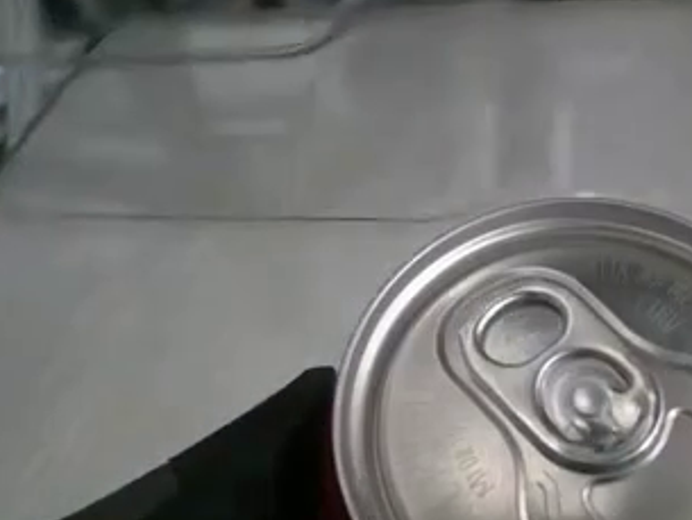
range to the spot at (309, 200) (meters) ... 0.316
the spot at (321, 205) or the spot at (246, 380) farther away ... spot at (321, 205)
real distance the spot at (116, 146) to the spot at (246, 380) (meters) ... 0.159
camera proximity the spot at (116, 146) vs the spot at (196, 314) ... spot at (196, 314)
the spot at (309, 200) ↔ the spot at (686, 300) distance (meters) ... 0.242
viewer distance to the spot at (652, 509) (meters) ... 0.072
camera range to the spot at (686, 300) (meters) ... 0.082
